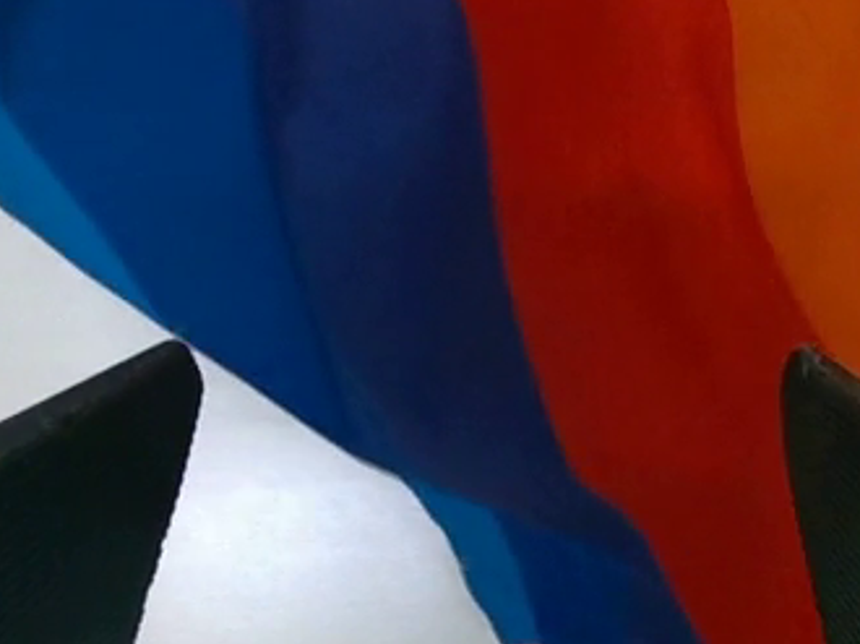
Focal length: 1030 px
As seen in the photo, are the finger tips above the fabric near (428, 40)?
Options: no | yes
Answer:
no
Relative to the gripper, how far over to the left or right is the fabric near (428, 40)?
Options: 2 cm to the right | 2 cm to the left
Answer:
2 cm to the left
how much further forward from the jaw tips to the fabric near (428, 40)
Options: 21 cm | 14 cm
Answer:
14 cm
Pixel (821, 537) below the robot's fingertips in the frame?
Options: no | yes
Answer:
yes
